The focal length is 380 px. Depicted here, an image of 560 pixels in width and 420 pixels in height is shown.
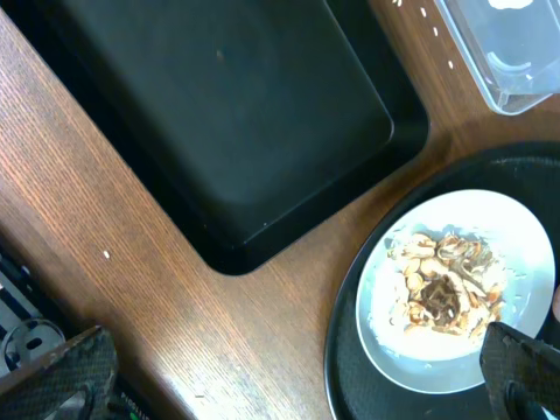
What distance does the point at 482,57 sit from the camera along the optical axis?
0.966ft

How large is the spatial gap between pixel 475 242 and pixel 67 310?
1.116 ft

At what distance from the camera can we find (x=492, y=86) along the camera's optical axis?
0.989 feet

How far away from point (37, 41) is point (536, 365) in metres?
0.30

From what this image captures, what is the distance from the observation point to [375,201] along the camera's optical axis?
12.35 inches

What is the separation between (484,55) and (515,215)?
5.32 inches

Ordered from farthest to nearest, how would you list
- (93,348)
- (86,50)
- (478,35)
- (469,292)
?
(469,292), (478,35), (86,50), (93,348)

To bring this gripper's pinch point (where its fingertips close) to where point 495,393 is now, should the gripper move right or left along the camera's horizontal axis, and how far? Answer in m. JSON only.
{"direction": "right", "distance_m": 0.047}

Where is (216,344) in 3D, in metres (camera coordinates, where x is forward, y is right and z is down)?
(0.322, -0.053, 0.114)

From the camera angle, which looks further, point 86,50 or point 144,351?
point 144,351

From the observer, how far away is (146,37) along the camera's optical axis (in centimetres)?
26.8

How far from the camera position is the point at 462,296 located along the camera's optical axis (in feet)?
1.04

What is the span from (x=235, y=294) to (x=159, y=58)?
0.19 metres

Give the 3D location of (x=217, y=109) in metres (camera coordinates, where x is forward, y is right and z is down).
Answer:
(0.283, -0.046, -0.074)

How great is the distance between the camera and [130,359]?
1.032 feet

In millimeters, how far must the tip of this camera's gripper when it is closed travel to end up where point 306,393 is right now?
281

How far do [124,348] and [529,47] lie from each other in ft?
1.24

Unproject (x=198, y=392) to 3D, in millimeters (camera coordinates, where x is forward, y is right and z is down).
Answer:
(328, -69, 157)

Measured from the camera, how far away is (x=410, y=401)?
1.154 feet

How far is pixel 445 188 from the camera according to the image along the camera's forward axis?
31.4 centimetres

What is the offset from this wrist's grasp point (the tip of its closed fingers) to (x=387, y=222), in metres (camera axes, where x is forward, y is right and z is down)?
(0.202, 0.081, -0.024)

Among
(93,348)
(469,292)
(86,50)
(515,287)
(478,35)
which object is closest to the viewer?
(93,348)

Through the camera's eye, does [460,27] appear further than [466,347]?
No

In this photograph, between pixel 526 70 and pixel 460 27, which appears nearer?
pixel 526 70

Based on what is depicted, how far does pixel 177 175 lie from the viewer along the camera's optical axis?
289 millimetres

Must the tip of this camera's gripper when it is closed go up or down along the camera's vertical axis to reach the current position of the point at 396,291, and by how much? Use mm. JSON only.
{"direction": "down", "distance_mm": 36}

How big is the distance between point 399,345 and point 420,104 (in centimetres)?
21.1
